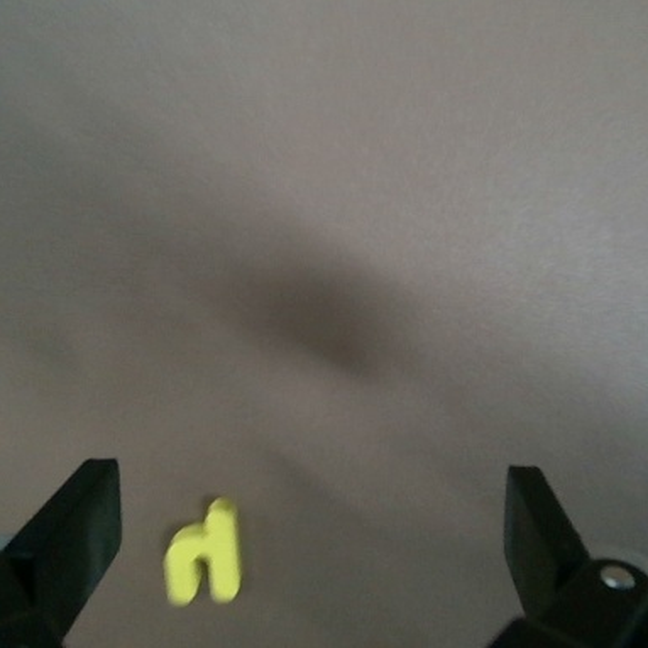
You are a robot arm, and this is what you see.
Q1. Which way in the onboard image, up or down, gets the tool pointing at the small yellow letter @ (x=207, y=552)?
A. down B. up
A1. A. down

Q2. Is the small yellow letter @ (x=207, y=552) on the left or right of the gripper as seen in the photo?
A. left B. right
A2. A. left

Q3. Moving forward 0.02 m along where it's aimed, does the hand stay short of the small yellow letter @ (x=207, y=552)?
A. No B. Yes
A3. B. Yes

